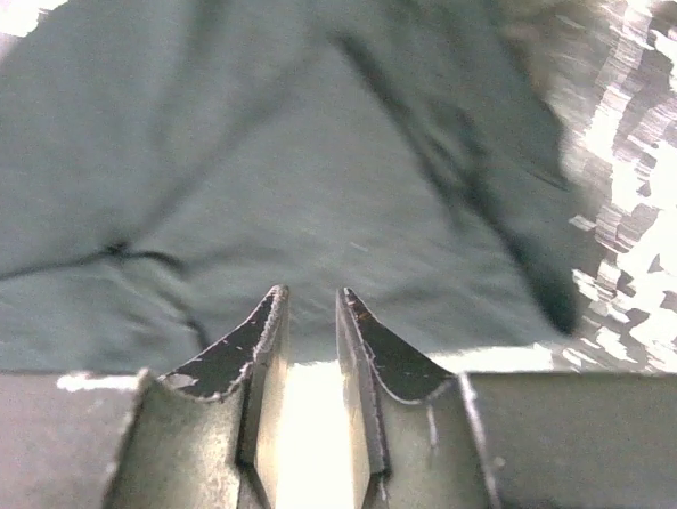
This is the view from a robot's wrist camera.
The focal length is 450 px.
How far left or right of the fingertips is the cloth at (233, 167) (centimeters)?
left by 4.8
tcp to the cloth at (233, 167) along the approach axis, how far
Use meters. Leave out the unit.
0.123
